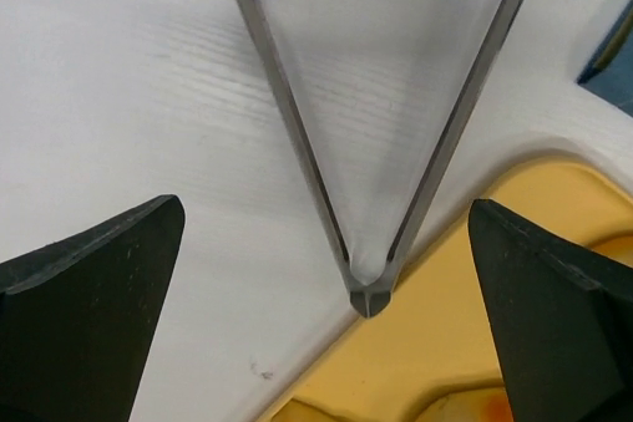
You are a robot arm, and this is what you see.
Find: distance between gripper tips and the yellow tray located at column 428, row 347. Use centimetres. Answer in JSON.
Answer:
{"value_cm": 18.0}
